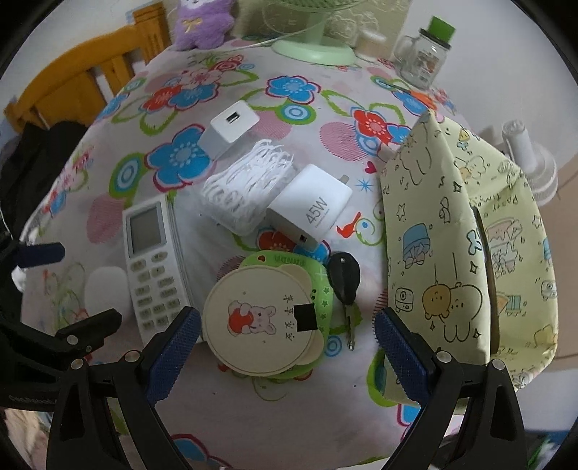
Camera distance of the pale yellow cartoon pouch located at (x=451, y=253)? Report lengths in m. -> 0.095 metres
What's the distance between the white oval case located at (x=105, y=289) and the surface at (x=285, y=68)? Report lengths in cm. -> 38.5 centimetres
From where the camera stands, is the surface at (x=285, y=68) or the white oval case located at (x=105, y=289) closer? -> the white oval case located at (x=105, y=289)
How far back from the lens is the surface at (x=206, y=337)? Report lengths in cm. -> 13.0 centimetres
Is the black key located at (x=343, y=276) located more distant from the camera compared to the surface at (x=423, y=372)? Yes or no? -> yes
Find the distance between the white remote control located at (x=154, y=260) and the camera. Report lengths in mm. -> 140 millimetres
